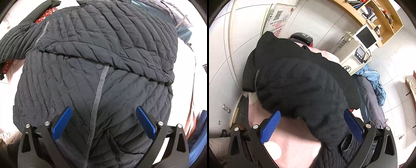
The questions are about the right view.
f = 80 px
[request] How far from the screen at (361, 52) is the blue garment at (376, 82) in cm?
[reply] about 96.2cm
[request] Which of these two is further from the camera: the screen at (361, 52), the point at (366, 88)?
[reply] the point at (366, 88)
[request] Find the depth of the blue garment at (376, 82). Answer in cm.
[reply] about 135.2cm
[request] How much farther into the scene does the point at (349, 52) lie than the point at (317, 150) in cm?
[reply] about 61.8cm
